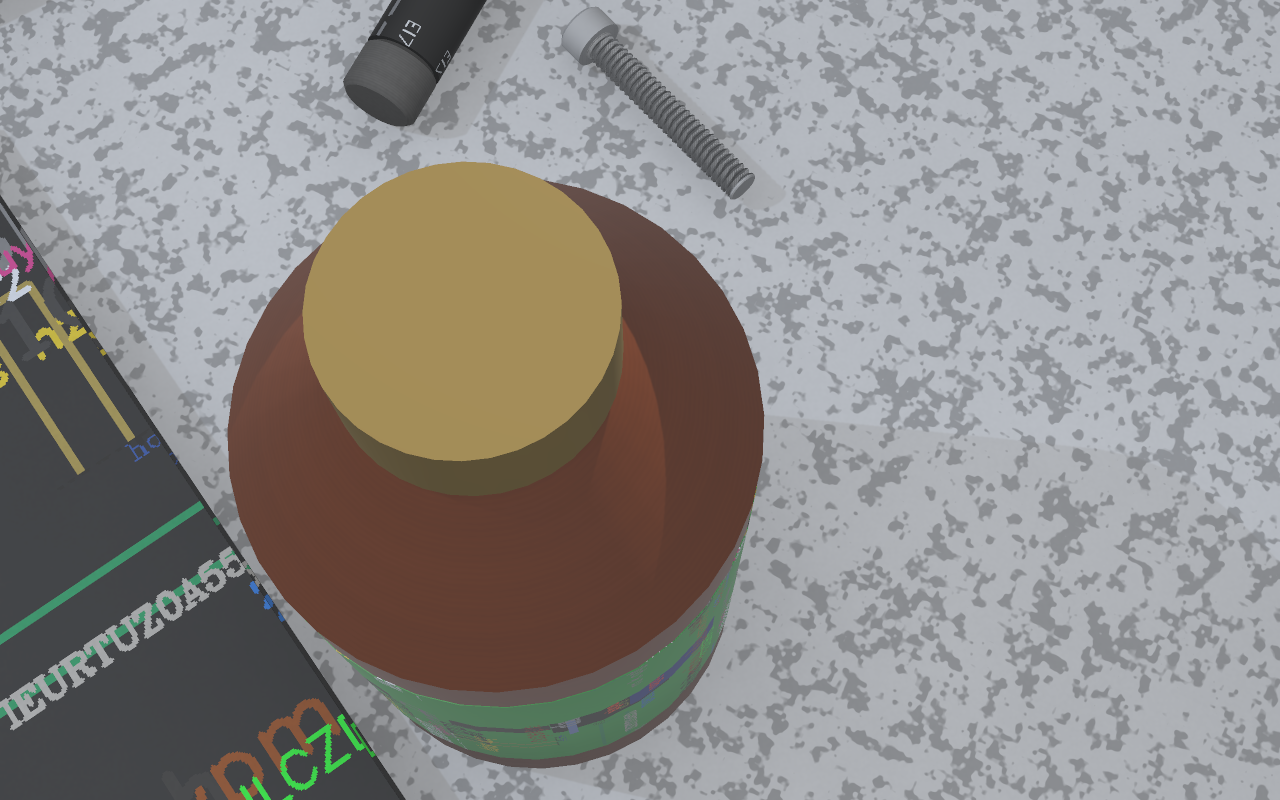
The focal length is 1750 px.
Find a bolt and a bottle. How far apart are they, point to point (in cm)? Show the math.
Bolt: pixel (653, 98), depth ≈ 30.1 cm
Bottle: pixel (503, 459), depth ≈ 16.1 cm
Difference across the image ≈ 5.9 cm
Depth difference = 30.1 - 16.1 = 14.0 cm
Straight-line distance = sqrt(difference across the image^2 + depth difference^2) = sqrt(5.9^2 + 14.0^2) = 15.2 cm
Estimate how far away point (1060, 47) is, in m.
0.311
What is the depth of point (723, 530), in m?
0.194
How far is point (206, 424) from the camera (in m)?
0.291
